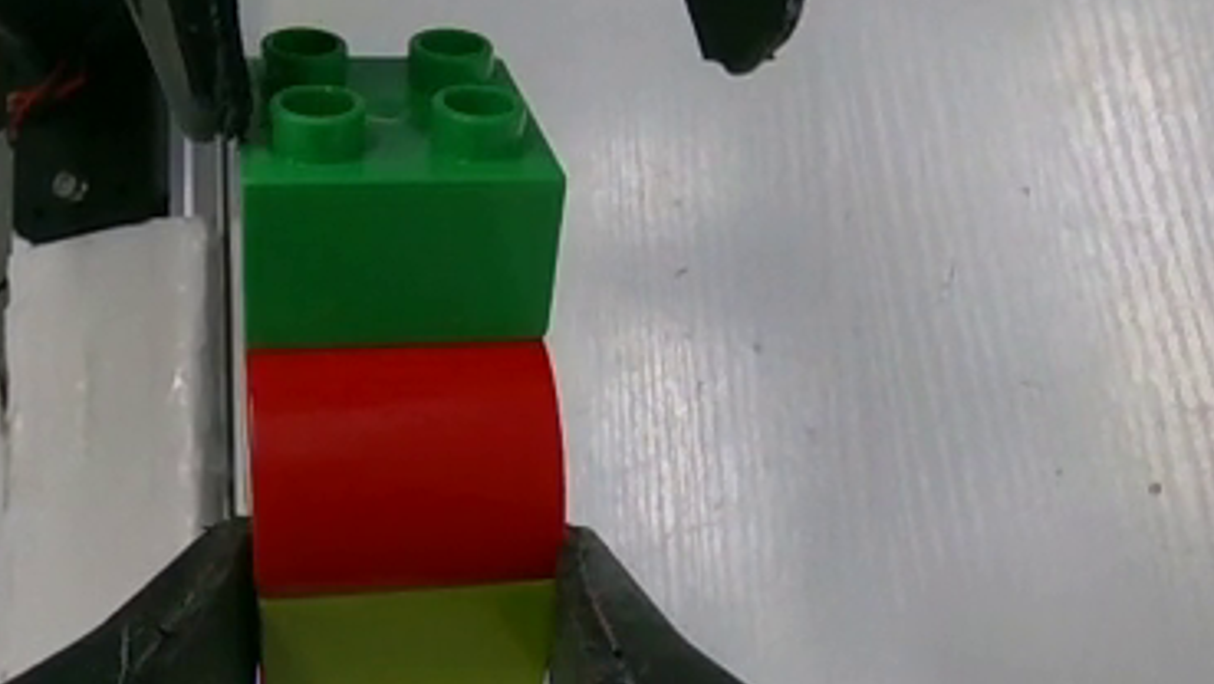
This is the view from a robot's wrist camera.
<question>Is the breadth of the green brick at pixel <399, 172> smaller than 0.7 inches?</question>
<answer>no</answer>
<question>Quick one: depth of the green brick at pixel <399, 172>? Answer in a sentence.</question>
<answer>I'd estimate 4.8 inches.</answer>
